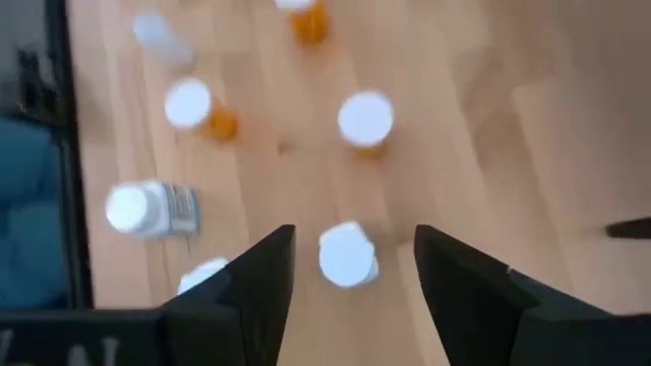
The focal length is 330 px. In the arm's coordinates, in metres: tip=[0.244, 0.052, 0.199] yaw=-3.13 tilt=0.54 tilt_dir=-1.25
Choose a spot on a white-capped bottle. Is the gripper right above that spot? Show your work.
White-capped bottle: at (348, 253)
Where the gripper would land: (375, 237)
Gap right in the picture ~ -0.017 m
Gap up in the picture ~ -0.011 m
Picture right, in the arm's axes = (cos(yaw), sin(yaw)) = (cos(-3.13), sin(-3.13)) = (-1.000, -0.012)
Picture up, in the arm's axes = (-sin(yaw), cos(yaw)) = (0.012, -1.000)
Move = gap right * picture right + gap up * picture up = -0.017 * (-1.000, -0.012) + (-0.011) * (0.012, -1.000) = (0.017, 0.011) m
Goal = tip + move = (0.244, 0.052) + (0.017, 0.011) = (0.261, 0.063) m
Length of the move = sqrt(0.017**2 + 0.011**2) = 0.02025 m
Lined up (within 0.02 m)? 0.02025 >= 0.02, so no
